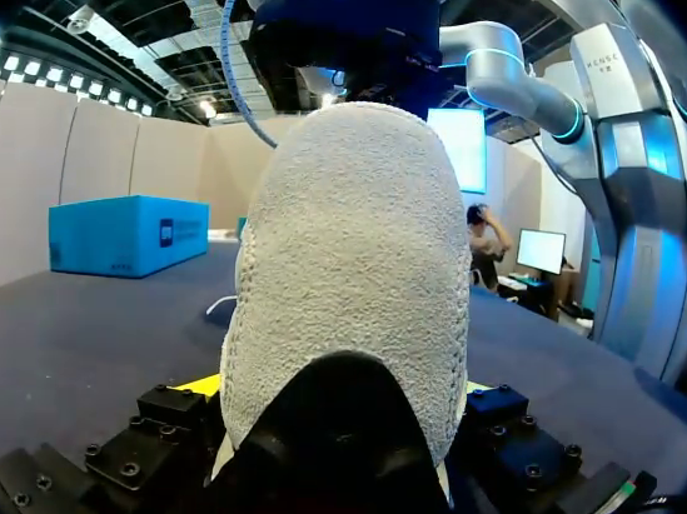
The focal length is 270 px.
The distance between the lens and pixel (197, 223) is 61 centimeters.
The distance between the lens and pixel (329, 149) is 7 centimeters.
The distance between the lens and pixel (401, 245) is 6 centimeters.
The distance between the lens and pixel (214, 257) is 61 centimeters.
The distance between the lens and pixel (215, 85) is 425 centimeters.
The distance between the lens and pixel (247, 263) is 7 centimeters.
